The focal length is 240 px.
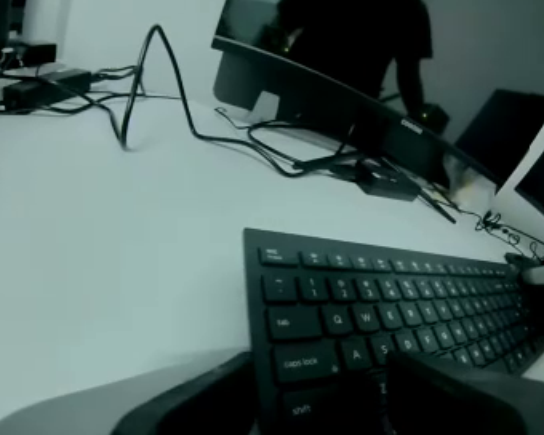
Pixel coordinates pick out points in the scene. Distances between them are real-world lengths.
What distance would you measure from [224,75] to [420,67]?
30.1 cm

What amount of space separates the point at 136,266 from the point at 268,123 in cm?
33.4

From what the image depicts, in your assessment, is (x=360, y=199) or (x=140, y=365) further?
(x=360, y=199)

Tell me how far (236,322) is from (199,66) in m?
0.429

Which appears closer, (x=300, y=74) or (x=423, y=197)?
(x=300, y=74)

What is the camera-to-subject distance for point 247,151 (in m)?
0.309

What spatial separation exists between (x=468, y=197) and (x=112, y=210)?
0.619 metres

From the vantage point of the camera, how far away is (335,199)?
0.281 metres

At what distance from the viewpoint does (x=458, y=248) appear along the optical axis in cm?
30.1

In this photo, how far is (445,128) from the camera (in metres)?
0.334

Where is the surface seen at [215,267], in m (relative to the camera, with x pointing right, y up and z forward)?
(-0.036, -0.031, 0.152)

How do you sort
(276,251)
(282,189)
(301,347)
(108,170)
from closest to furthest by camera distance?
(301,347)
(276,251)
(108,170)
(282,189)

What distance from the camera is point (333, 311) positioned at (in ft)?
0.342

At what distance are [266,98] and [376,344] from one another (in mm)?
406

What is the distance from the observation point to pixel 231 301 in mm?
136

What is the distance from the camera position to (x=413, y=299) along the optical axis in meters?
0.115

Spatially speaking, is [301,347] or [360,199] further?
[360,199]

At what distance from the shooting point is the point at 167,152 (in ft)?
0.806

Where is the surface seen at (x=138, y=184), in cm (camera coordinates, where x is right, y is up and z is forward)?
(-11.0, 2.8, 19.3)

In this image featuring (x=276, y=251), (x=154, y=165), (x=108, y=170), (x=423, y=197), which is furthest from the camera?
(x=423, y=197)

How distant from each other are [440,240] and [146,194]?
0.364 metres

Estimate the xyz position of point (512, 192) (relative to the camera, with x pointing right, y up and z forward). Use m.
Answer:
(0.745, 0.099, 0.534)

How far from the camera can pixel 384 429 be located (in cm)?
7.2
